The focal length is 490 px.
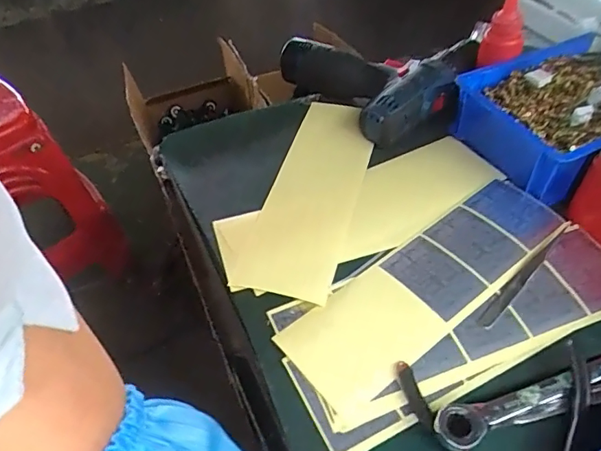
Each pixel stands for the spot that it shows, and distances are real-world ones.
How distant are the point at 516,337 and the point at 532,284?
4.9cm

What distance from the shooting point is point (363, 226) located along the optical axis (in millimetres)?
469

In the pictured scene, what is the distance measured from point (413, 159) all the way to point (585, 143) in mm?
161

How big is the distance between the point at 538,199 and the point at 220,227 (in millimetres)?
301

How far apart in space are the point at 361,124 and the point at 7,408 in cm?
44.0

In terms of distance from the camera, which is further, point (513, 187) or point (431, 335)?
point (513, 187)

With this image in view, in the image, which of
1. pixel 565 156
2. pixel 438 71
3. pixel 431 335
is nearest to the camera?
pixel 431 335

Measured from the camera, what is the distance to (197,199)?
0.482 m

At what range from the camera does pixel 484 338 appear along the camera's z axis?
377 millimetres

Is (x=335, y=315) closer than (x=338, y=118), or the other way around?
(x=335, y=315)

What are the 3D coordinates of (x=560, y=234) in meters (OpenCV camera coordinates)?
(0.231, 0.008, 0.439)

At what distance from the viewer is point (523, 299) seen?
1.288ft

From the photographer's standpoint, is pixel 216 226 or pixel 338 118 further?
pixel 338 118

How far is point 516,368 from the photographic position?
36.2 cm

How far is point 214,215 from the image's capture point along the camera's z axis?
1.549ft

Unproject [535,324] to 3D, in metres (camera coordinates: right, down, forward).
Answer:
(0.182, 0.077, 0.381)

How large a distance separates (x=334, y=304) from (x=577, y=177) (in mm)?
243

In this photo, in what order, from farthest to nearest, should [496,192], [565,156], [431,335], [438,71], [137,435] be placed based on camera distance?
[438,71]
[496,192]
[565,156]
[431,335]
[137,435]

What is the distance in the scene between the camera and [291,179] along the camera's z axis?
0.500m

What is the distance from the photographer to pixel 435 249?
1.416 feet

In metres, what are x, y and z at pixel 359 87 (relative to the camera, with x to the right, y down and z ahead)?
(0.069, -0.160, 0.572)

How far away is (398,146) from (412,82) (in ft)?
0.227

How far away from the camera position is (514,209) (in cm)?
45.5
